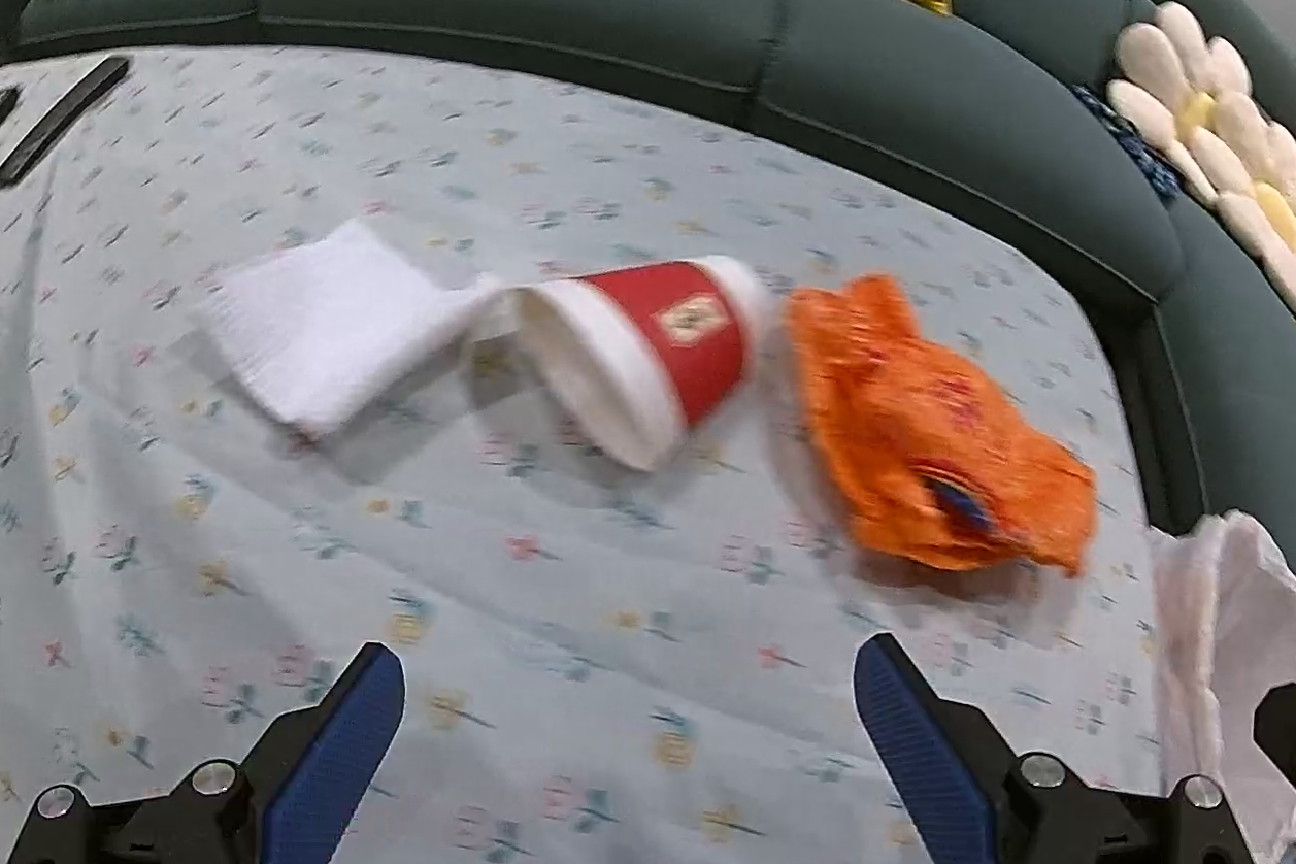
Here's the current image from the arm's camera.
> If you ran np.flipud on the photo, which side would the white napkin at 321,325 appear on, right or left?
left
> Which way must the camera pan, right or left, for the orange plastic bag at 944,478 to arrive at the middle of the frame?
right
